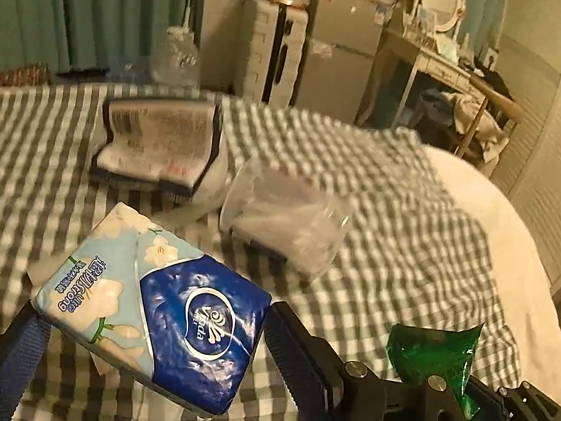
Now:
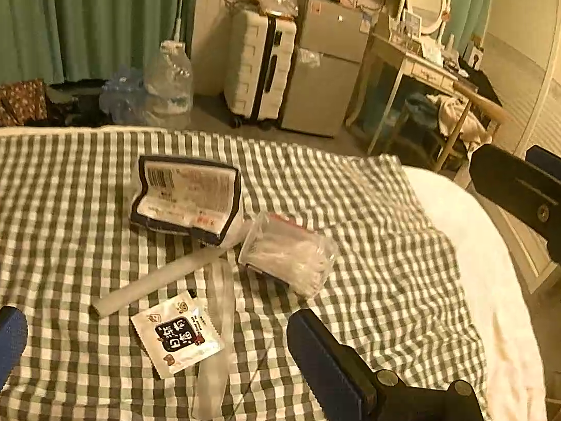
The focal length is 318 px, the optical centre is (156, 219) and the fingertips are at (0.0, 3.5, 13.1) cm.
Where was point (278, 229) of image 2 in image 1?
[274, 186]
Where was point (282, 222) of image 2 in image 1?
[279, 178]
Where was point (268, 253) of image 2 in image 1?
[260, 217]
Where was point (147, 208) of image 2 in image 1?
[109, 159]
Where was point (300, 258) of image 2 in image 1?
[302, 224]
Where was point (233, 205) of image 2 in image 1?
[212, 150]
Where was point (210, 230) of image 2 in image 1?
[182, 182]
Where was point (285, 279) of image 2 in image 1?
[282, 251]
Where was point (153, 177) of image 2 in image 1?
[118, 122]
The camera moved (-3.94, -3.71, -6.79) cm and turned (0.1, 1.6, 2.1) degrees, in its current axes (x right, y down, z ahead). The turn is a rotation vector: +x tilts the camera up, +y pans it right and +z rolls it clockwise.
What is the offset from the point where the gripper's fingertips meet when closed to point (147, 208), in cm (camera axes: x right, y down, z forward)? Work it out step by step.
Same point in image 1: (109, 159)
Lens distortion: small
Corrected for the turn = (109, 159) rotated by (-0.1, -1.6, -2.1) degrees = (98, 161)
Parallax in x = 98 - 147 = -49 px
Pixels from centre = 98 - 156 = -58 px
Depth = (focal length × move right - pixels from centre × move ahead) / parallax = (318 × (-3.94) - (-58) × (-6.79)) / (-49) = (-1252.92 - 393.82) / (-49) = -1646.74 / (-49) = 33.6 cm
Right of the camera = (x - centre x) × depth / focal length = (147 - 156) × 33.6 / 318 = -1.0 cm
Down from the camera = (y - centre y) × depth / focal length = (208 - 219) × 33.6 / 318 = -1.2 cm
From the fingertips = (right, down, depth) - fingertips = (-1.0, -1.2, 33.6) - (0.0, 3.5, 13.1) = (-1.0, -4.7, 20.5) cm
Between the fingers? no
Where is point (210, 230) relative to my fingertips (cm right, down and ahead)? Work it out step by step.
Same point in image 1: (182, 182)
Lens distortion: small
Corrected for the turn = (182, 182) rotated by (-0.1, -1.6, -2.1) degrees = (172, 182)
Parallax in y = 182 - 230 = -48 px
Pixels from centre = 182 - 219 = -37 px
Depth = (focal length × move down - pixels from centre × move ahead) / parallax = (318 × (-3.71) - (-37) × (-6.79)) / (-48) = (-1179.78 - 251.23) / (-48) = -1431.01 / (-48) = 29.8 cm
Right of the camera = (x - centre x) × depth / focal length = (210 - 156) × 29.8 / 318 = 5.1 cm
Down from the camera = (y - centre y) × depth / focal length = (230 - 219) × 29.8 / 318 = 1.0 cm
From the fingertips = (right, down, depth) - fingertips = (5.1, 1.0, 29.8) - (0.0, 3.5, 13.1) = (5.1, -2.5, 16.7) cm
Between the fingers? no
